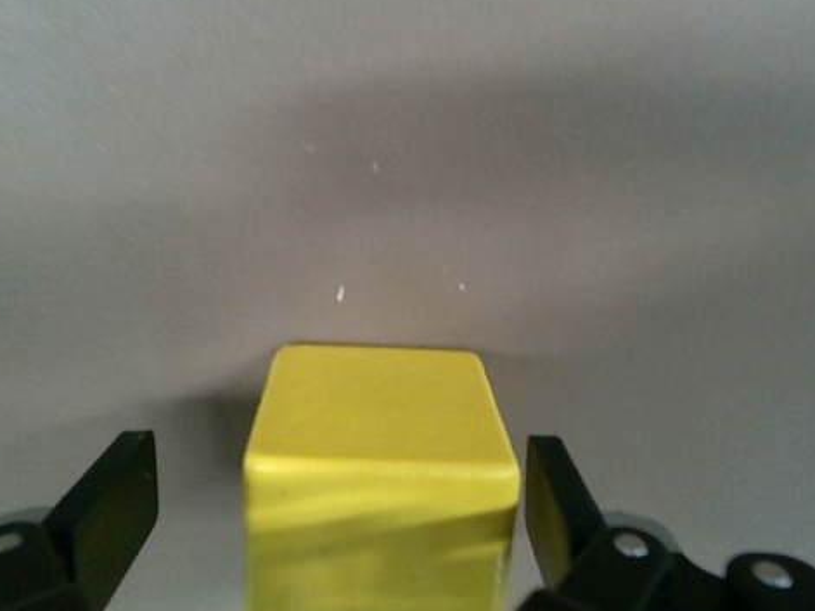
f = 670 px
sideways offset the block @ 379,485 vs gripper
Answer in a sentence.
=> My estimate is 8 millimeters right.
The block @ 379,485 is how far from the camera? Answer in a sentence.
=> It's about 120 millimeters away.
